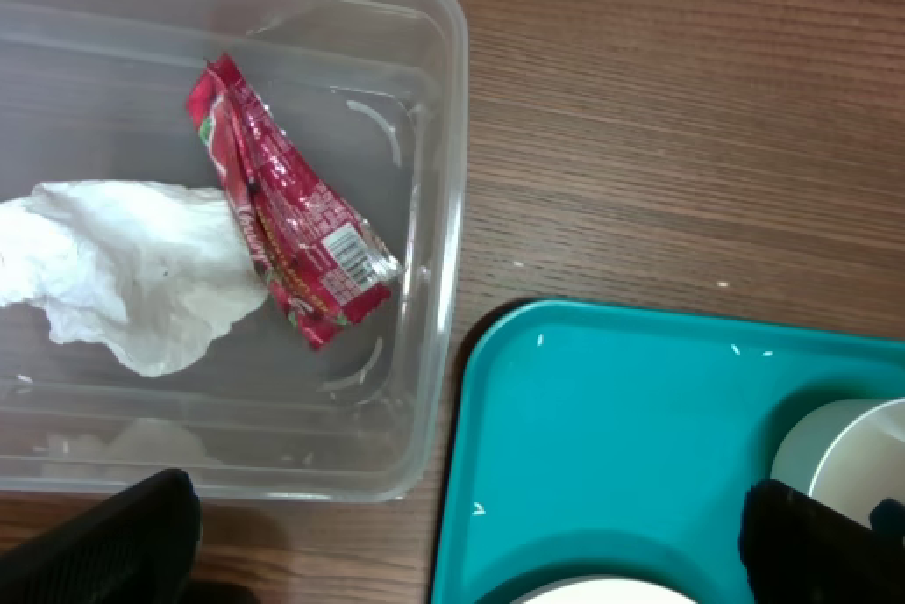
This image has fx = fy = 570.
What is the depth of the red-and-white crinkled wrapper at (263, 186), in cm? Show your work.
Actual size: about 13.3 cm
Endpoints: (191, 93), (364, 317)
Size in pixels = sqrt((364 - 191)^2 + (317 - 93)^2) = 283 px
Distance = focal length * actual size / size in pixels = 570 * 13.3 / 283 = 26.8 cm
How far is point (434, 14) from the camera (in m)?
0.20
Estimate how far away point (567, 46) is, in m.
0.31
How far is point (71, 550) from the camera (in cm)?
6.6
